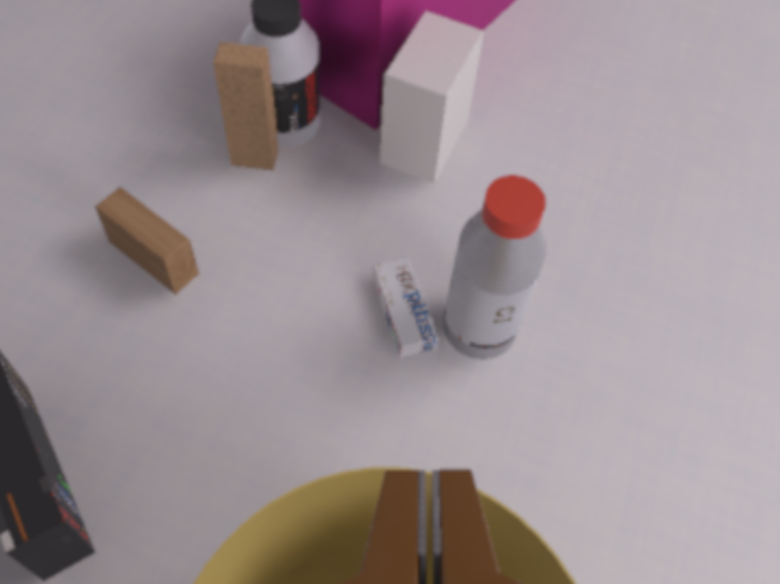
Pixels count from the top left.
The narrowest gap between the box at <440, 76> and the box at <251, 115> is 7.0 cm.
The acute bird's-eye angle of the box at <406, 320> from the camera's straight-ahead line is 21°.
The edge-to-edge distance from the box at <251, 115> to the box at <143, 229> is 7.3 cm.
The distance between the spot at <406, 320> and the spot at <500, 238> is 11.1 cm.
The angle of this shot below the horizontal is 60°.
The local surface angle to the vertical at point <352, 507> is 0°.
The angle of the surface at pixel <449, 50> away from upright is 90°.
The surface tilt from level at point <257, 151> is 90°.
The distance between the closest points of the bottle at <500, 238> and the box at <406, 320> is 0.7 cm.
